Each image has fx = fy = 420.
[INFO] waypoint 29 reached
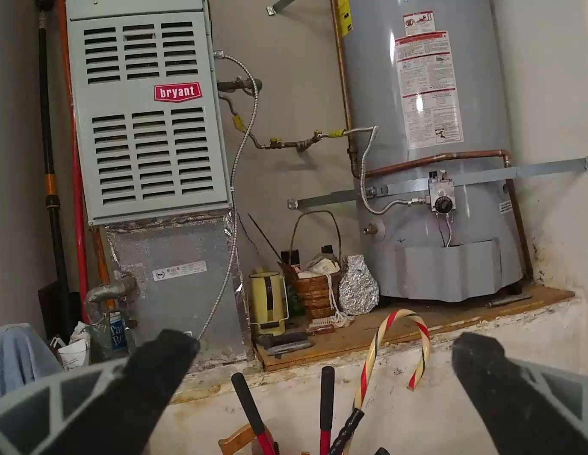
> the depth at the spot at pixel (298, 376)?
Looks like 1.10 meters.
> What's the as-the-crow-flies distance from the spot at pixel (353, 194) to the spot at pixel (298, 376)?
Roughly 0.76 meters.
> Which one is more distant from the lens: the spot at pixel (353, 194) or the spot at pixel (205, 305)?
That's the spot at pixel (353, 194).
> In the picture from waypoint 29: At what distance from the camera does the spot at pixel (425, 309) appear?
That's 1.40 meters.
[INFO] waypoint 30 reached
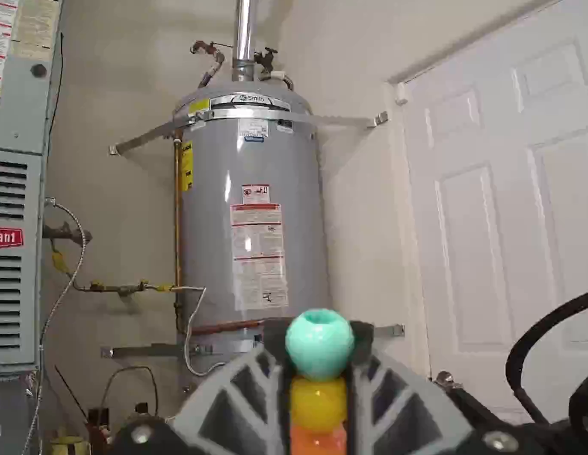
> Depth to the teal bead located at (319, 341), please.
Roughly 0.10 meters.
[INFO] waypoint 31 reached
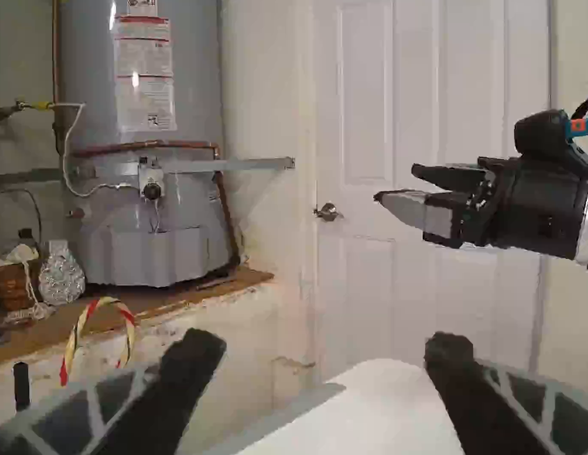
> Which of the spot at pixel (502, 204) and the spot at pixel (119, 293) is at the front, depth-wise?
The spot at pixel (502, 204) is closest.
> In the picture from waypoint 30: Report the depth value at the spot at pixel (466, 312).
1.35 meters from the camera.
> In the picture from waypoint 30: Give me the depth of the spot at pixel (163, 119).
Its depth is about 2.04 meters.
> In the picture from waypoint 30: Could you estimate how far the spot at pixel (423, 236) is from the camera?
Close to 1.51 meters.
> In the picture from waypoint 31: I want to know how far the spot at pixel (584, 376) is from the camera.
1.02 meters or so.
